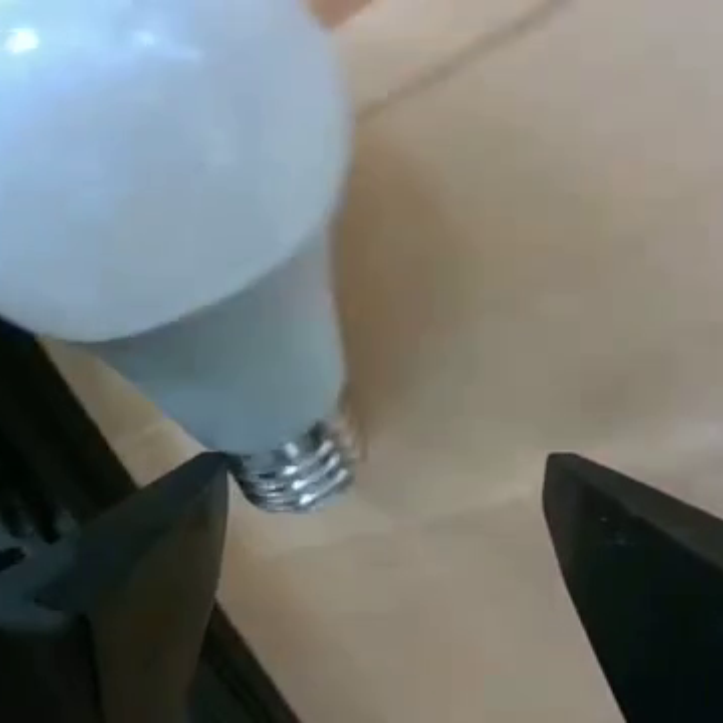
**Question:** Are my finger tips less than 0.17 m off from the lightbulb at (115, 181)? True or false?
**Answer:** true

